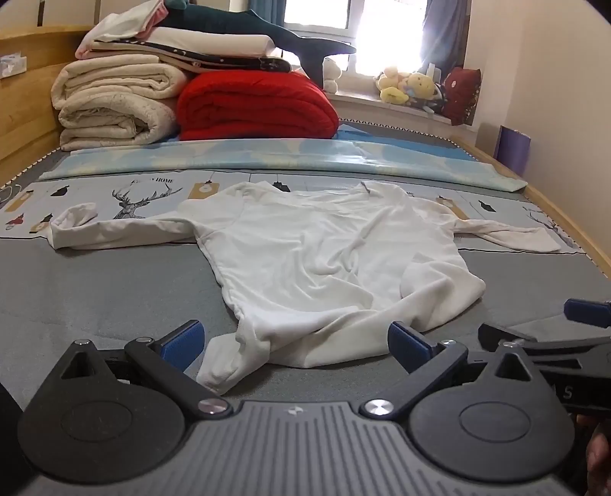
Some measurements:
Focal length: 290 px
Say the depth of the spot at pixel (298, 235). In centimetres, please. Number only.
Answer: 49
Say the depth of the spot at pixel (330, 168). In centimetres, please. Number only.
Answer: 77
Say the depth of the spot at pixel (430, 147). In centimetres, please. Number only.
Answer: 118
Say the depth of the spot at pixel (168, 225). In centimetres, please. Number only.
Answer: 43
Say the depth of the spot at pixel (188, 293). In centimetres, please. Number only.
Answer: 36
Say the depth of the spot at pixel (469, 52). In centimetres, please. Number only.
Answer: 125
